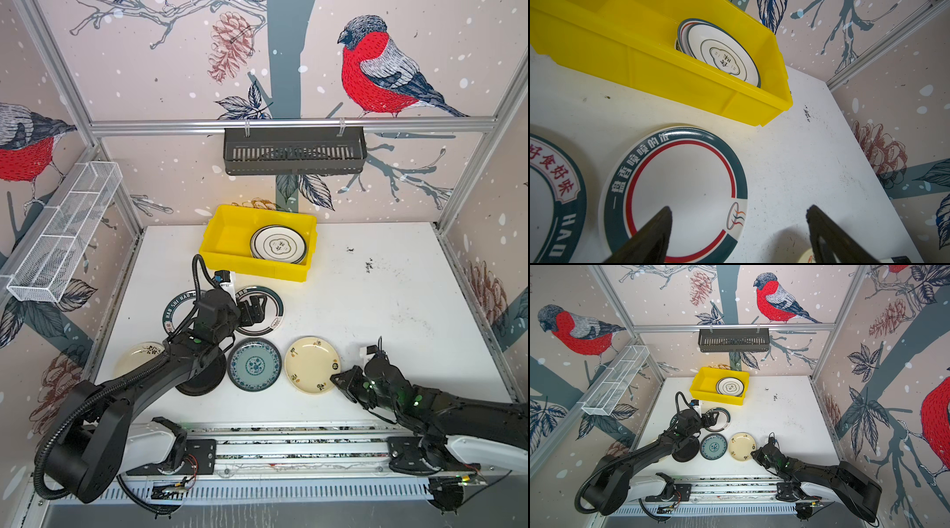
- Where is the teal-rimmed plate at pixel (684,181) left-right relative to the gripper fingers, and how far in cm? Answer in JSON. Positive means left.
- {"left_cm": 7.6}
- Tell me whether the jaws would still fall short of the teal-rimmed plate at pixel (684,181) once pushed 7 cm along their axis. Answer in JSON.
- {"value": true}
